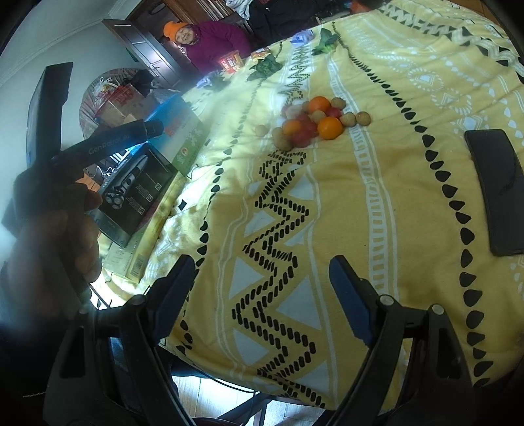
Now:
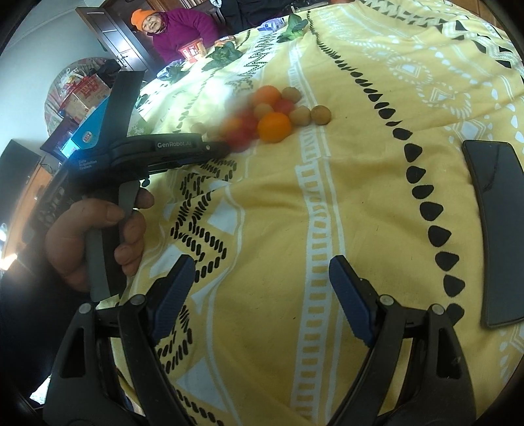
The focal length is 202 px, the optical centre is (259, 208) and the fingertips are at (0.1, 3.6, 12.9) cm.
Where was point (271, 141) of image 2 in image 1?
[328, 138]
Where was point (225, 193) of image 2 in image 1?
[306, 170]
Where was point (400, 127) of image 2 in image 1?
[419, 125]
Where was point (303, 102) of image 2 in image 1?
[348, 109]
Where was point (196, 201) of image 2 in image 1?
[282, 177]
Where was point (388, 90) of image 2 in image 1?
[410, 98]
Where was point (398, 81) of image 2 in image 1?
[417, 90]
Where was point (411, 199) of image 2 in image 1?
[429, 170]
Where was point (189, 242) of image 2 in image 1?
[276, 208]
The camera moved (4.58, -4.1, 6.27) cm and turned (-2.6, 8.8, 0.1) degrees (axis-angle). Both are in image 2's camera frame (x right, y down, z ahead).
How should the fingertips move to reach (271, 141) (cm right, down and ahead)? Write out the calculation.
Same point in image 1: (328, 138)
Lens distortion: too large to triangulate
Estimated depth: about 21.3 cm
Right of the camera: about 1.4 cm
Down from the camera: about -7.4 cm
From the fingertips = (right, down, depth) - fingertips = (1.4, -7.4, 21.3) - (0.1, 3.6, 12.9) = (1.3, -11.0, 8.4) cm
Is that point where the fingertips would close? no
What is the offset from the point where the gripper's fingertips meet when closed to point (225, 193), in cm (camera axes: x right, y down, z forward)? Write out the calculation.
Same point in image 1: (306, 170)
Lens distortion: small
With the camera's turn undone = (306, 170) rotated by (2.6, -8.8, -0.1) degrees = (274, 161)
Shift in x = 274 - 225 = 49 px
Pixels from centre = 274 - 259 = 15 px
Depth = (focal length * move right - pixels from centre * move ahead) / shift = (202 * 4.58 - 15 * 6.27) / 49 = (925.16 - 94.05) / 49 = 831.11 / 49 = 17.0 cm
Right of the camera = (x - centre x) * depth / focal length = (225 - 259) * 17.0 / 202 = -2.9 cm
Down from the camera = (y - centre y) * depth / focal length = (193 - 208) * 17.0 / 202 = -1.3 cm
From the fingertips = (right, down, depth) - fingertips = (-2.9, -1.3, 17.0) - (0.1, 3.6, 12.9) = (-3.0, -4.9, 4.1) cm
Is that point where the fingertips would close? no
